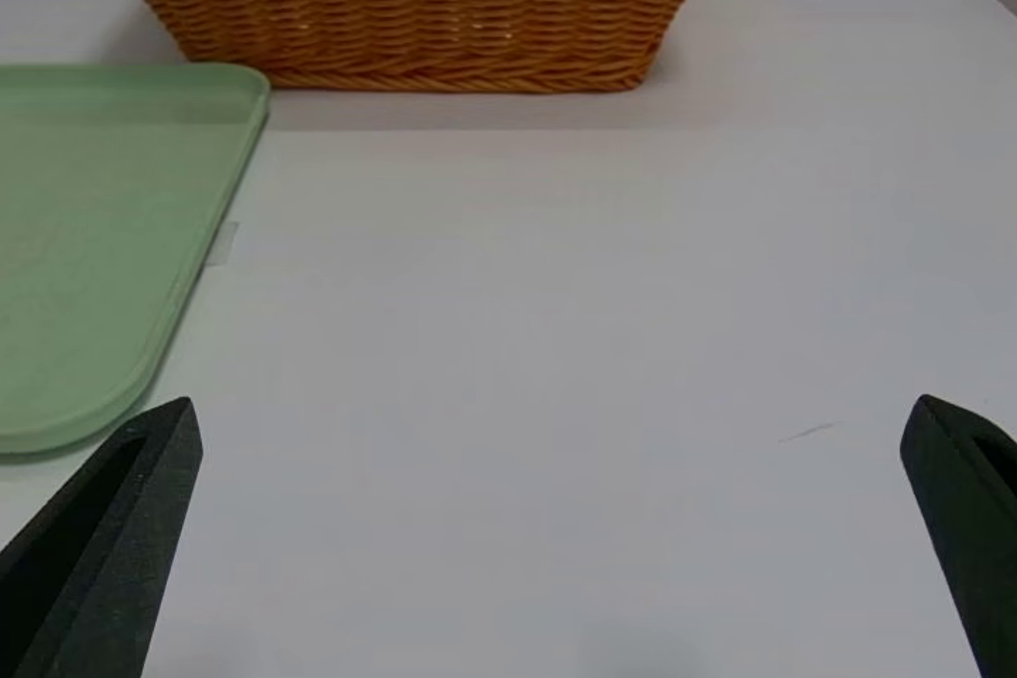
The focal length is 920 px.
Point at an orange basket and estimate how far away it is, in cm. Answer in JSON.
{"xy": [345, 20], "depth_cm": 41.4}
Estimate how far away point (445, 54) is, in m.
0.427
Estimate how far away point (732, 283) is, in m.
0.323
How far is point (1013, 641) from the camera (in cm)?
9.2
